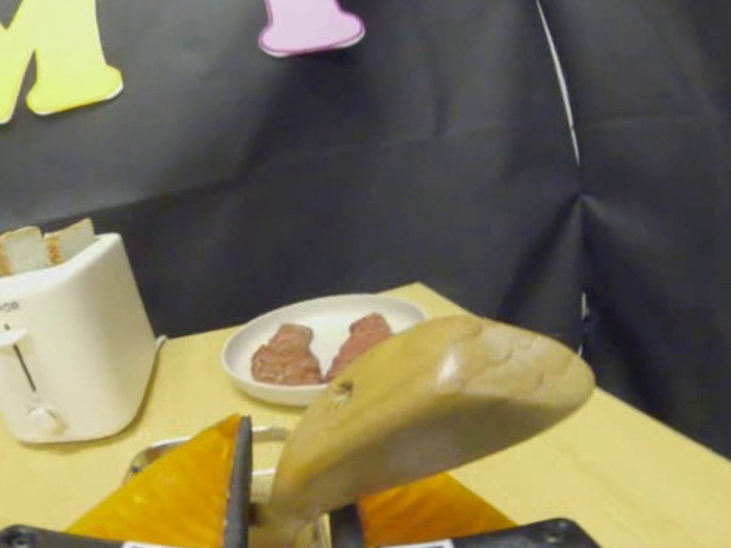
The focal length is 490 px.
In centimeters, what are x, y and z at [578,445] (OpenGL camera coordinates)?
(14.5, -12.9, -27.5)

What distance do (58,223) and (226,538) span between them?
66.7 cm

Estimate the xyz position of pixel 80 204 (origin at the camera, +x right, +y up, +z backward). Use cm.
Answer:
(-40.6, 10.9, -58.9)

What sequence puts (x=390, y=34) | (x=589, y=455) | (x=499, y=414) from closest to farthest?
(x=499, y=414)
(x=589, y=455)
(x=390, y=34)

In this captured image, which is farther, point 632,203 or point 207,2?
point 632,203

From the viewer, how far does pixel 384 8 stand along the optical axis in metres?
0.653

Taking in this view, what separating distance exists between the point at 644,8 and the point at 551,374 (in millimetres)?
794

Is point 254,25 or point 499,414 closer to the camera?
point 499,414

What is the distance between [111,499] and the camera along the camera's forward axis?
3.37 inches

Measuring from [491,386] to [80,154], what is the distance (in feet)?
2.279

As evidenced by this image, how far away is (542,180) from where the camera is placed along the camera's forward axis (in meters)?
0.780

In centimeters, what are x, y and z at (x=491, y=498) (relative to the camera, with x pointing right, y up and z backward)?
(8.0, -14.9, -24.5)

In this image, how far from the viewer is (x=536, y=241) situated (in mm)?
805

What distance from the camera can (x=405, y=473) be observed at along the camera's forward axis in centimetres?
8.2

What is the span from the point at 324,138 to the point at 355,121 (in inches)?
2.21

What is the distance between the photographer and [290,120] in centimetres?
65.4

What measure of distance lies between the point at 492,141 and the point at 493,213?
13.4 centimetres

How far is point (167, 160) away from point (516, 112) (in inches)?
22.35

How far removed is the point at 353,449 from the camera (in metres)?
0.078

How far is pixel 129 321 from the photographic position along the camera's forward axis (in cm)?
42.4

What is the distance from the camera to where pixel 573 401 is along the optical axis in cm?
7.2

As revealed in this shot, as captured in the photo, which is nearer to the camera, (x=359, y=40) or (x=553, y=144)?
(x=359, y=40)

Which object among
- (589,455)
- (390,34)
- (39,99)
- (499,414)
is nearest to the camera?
(499,414)
